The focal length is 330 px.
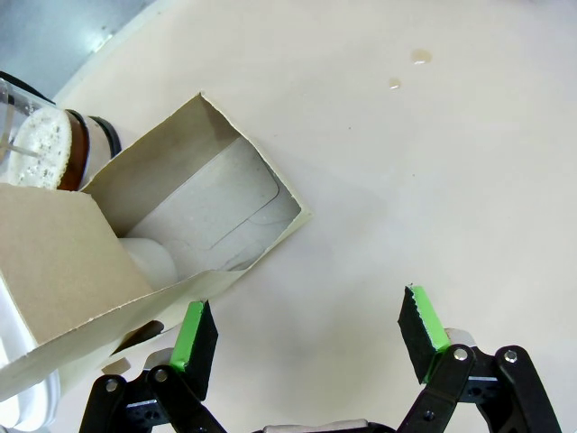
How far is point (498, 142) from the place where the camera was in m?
0.221

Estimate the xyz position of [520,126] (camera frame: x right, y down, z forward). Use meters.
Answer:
(0.195, -0.079, 0.218)

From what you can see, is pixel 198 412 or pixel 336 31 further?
pixel 336 31

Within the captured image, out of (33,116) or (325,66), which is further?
(325,66)

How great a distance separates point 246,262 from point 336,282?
0.069 metres

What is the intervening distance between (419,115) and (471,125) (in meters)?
0.045

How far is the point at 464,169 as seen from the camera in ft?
0.736

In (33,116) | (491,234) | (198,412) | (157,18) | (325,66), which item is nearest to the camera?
(198,412)

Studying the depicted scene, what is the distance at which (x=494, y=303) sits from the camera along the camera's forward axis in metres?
0.214

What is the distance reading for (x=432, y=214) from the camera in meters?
0.226

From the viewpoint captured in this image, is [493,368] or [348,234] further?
[348,234]

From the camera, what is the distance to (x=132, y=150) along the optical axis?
0.559 feet

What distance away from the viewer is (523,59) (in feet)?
0.718

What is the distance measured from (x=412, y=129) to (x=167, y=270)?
0.217 m

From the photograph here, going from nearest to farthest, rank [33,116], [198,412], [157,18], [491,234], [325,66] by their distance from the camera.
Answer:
[198,412]
[33,116]
[491,234]
[325,66]
[157,18]

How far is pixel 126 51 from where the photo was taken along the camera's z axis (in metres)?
0.275

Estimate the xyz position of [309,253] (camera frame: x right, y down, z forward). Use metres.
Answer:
(0.016, 0.024, 0.238)

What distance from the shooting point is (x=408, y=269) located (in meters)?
0.227

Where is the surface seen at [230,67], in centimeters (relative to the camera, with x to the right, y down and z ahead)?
(-5.0, -13.2, 25.6)

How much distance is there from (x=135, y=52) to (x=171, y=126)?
17.2 cm

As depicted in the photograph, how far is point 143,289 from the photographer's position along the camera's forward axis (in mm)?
158

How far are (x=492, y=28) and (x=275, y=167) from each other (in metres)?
0.245

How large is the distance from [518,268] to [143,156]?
0.929 ft
